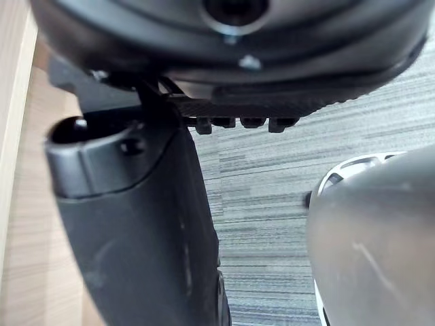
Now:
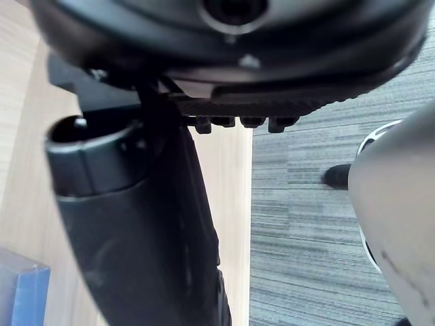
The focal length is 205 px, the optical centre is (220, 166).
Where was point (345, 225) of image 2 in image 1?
[268, 203]
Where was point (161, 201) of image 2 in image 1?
on the gripper
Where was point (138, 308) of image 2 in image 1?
on the gripper
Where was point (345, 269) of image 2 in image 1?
[271, 243]
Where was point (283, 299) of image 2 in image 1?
hidden
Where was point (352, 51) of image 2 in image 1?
on the gripper
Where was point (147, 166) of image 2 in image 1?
on the gripper
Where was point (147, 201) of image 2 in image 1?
on the gripper
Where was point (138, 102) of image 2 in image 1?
on the gripper
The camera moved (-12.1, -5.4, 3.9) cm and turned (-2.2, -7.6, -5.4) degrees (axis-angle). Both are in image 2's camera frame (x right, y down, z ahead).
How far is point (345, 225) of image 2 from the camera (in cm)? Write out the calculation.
Same point in image 1: (268, 203)
Lens distortion: small
Corrected for the turn = (268, 203) rotated by (2.2, 7.6, 5.4) degrees = (294, 202)
Shift in x = 294 − 345 = -51 px
Pixels from centre = 294 − 220 = 74 px
Depth = (focal length × move right − pixels from centre × move ahead) / shift = (205 × (-12.1) − 74 × 3.9) / (-51) = (-2480.5 − 288.6) / (-51) = -2769.1 / (-51) = 54.3 cm
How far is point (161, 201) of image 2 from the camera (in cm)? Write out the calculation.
Same point in image 1: it moves with the camera, so can't triangulate
Estimated depth ≈ 5.2 cm
